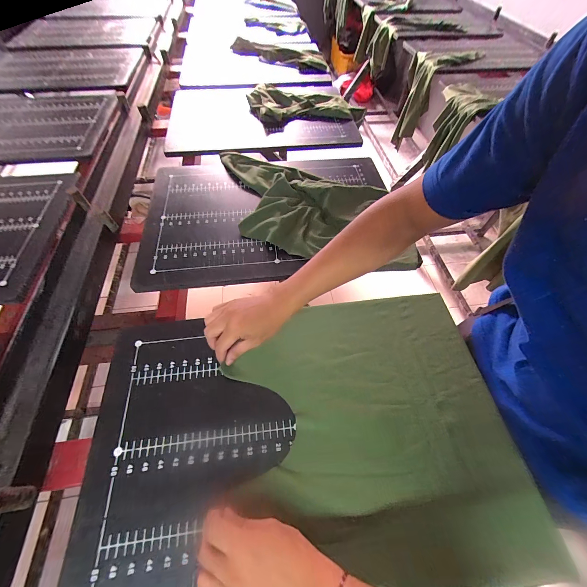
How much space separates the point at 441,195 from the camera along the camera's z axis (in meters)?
0.319

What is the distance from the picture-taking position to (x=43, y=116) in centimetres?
82.5

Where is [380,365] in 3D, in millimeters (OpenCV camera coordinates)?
(147, 121, 455)

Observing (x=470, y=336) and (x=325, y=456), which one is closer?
(x=325, y=456)

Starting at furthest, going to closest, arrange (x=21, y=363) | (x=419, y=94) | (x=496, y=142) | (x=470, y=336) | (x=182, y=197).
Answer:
1. (x=419, y=94)
2. (x=182, y=197)
3. (x=470, y=336)
4. (x=21, y=363)
5. (x=496, y=142)

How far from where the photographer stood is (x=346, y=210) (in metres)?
0.618

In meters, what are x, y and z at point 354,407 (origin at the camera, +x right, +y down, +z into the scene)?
(0.094, 0.176, 0.418)

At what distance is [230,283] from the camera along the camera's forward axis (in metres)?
0.545

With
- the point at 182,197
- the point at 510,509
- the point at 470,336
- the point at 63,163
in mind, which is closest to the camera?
the point at 510,509

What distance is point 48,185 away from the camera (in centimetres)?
65.5

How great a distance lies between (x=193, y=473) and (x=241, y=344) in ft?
0.589

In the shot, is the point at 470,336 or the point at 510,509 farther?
the point at 470,336

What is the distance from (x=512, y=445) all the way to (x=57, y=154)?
3.951 ft

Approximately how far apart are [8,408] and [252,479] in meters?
0.369

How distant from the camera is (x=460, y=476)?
366mm

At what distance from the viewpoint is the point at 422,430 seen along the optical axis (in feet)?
1.300

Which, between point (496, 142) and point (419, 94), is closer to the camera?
point (496, 142)

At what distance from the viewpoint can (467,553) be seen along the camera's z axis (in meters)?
0.321

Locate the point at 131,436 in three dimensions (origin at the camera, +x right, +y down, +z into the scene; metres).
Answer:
(-0.229, 0.202, 0.381)

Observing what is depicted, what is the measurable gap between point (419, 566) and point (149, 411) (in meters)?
0.398

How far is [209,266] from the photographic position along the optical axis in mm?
551

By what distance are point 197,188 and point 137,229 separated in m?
0.172

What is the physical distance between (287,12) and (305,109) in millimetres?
811
